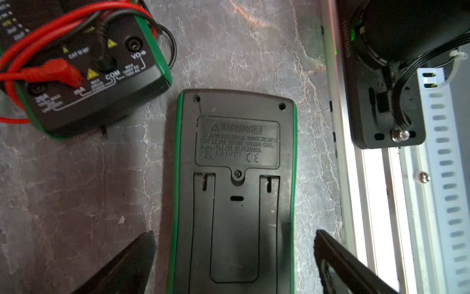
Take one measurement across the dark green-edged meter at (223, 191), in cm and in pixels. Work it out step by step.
Actual size ≈ 8.6 cm
Opposite edges: (174, 191), (294, 193)
Size in pixels = √((294 - 174)² + (193 - 191)²) = 120 px
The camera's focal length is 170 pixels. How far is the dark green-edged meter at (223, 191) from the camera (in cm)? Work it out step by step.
Depth = focal length · actual size / size in pixels = 170 · 8.6 / 120 = 12.2 cm
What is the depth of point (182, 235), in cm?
11.1
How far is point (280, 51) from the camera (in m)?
0.155
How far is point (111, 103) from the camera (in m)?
0.098
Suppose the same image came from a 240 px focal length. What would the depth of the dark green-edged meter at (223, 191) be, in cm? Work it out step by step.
Depth = focal length · actual size / size in pixels = 240 · 8.6 / 120 = 17.2 cm
